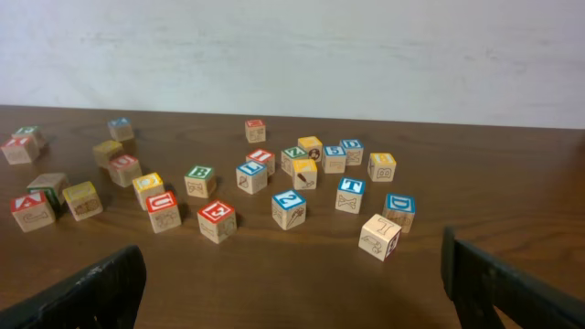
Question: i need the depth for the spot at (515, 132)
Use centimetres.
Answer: 58.2

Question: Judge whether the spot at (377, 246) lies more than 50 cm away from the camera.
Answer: no

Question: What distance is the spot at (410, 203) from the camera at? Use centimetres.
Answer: 33.7

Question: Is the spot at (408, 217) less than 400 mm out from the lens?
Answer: yes

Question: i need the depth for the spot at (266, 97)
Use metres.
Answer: 0.605

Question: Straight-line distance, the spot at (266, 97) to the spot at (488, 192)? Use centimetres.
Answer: 41.7

